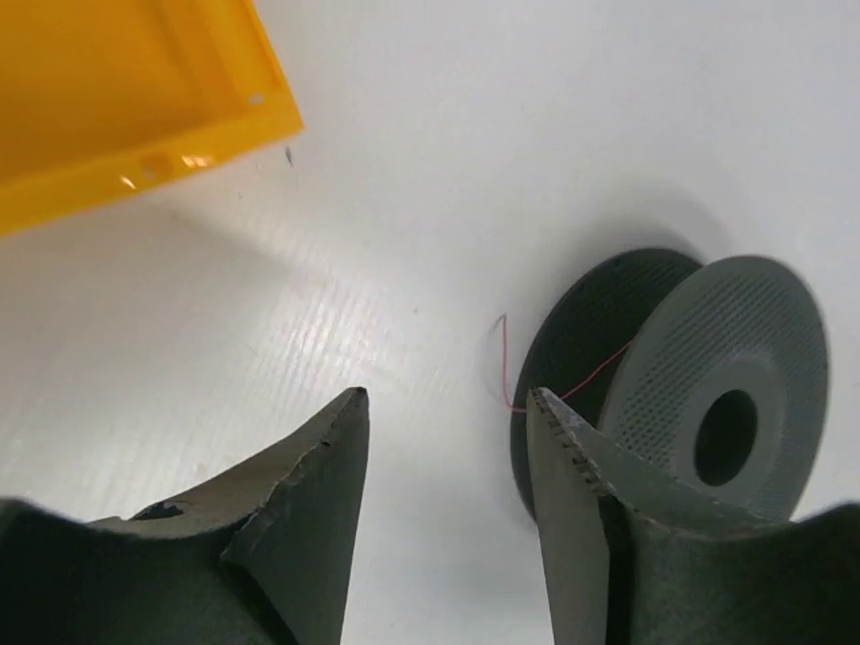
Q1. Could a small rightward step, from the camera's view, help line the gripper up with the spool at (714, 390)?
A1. yes

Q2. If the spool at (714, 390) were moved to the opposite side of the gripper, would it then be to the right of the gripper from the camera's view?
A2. no

